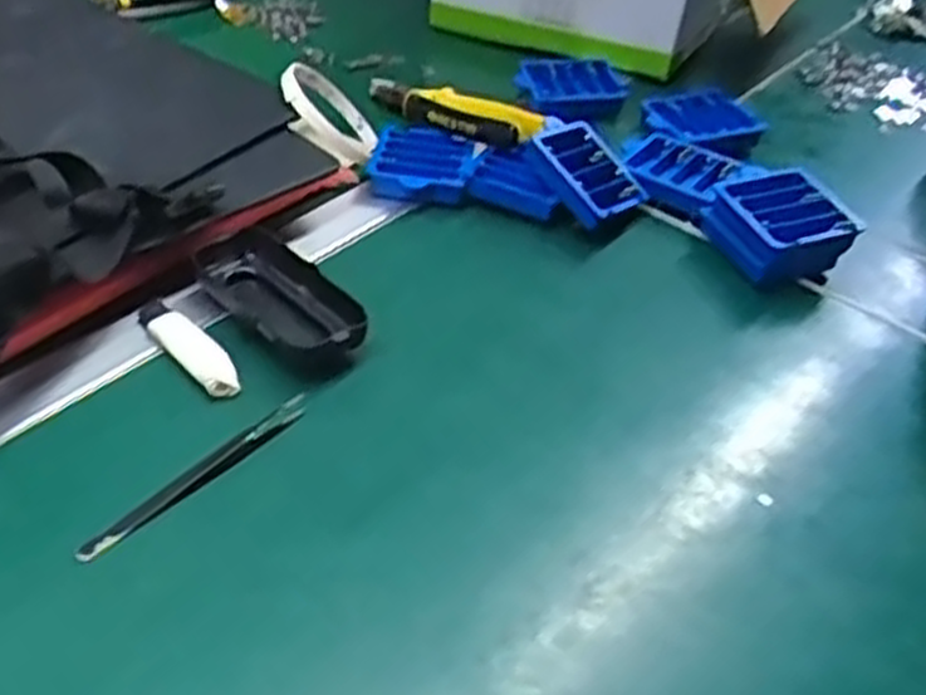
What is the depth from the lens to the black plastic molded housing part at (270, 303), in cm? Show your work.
Opposite edges: (207, 246), (350, 362)
Physical span across the line of sight ~ 10.3 cm
Span in the image = sqrt((350 - 207)**2 + (362 - 246)**2) = 184 px
Focal length ~ 990 px
Distance = focal length * physical span / span in the image = 990 * 10.3 / 184 = 55.4 cm
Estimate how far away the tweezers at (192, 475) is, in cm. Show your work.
Opposite edges: (77, 560), (304, 402)
Physical span across the line of sight ~ 13.3 cm
Span in the image = sqrt((304 - 77)**2 + (560 - 402)**2) = 277 px
Distance = focal length * physical span / span in the image = 990 * 13.3 / 277 = 47.5 cm
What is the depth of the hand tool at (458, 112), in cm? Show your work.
Opposite edges: (369, 87), (538, 134)
Physical span across the line of sight ~ 12.5 cm
Span in the image = sqrt((538 - 369)**2 + (134 - 87)**2) = 175 px
Distance = focal length * physical span / span in the image = 990 * 12.5 / 175 = 70.7 cm
